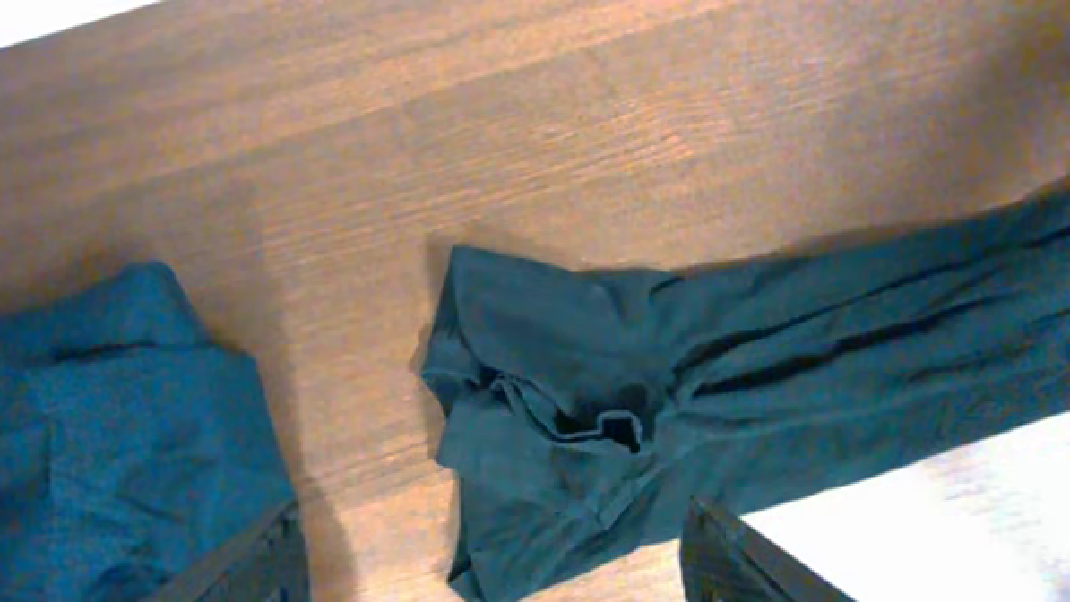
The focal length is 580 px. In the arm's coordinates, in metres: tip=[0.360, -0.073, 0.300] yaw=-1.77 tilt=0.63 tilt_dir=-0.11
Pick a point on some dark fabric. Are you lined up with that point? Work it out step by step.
Dark fabric: pixel (757, 382)
Going straight down, the gripper lands at: (522, 450)
Error right in the picture: about 0.157 m
Error up in the picture: about 0.046 m
Picture right, in the arm's axes = (cos(yaw), sin(yaw)) = (cos(-1.77), sin(-1.77)) = (-0.198, -0.980)
Picture up, in the arm's axes = (-sin(yaw), cos(yaw)) = (0.980, -0.198)
Move = error right * picture right + error up * picture up = 0.157 * (-0.198, -0.980) + 0.046 * (0.980, -0.198) = (0.014, -0.163) m
Goal = tip + move = (0.360, -0.073) + (0.014, -0.163) = (0.374, -0.236) m
Distance to move = sqrt(0.014^2 + (-0.163)^2) = 0.164 m
Lined up (within 0.02 m)? 0.164 >= 0.02, so no
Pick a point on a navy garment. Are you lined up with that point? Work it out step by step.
Navy garment: pixel (104, 468)
Going straight down, the gripper lands at: (522, 450)
Error right in the picture: about -0.268 m
Error up in the picture: about -0.016 m
Picture right, in the arm's axes = (cos(yaw), sin(yaw)) = (cos(-1.77), sin(-1.77)) = (-0.198, -0.980)
Picture up, in the arm's axes = (-sin(yaw), cos(yaw)) = (0.980, -0.198)
Move = error right * picture right + error up * picture up = -0.268 * (-0.198, -0.980) + (-0.016) * (0.980, -0.198) = (0.037, 0.266) m
Goal = tip + move = (0.360, -0.073) + (0.037, 0.266) = (0.397, 0.193) m
Distance to move = sqrt(0.037^2 + 0.266^2) = 0.269 m
Lined up (within 0.02 m)? 0.269 >= 0.02, so no
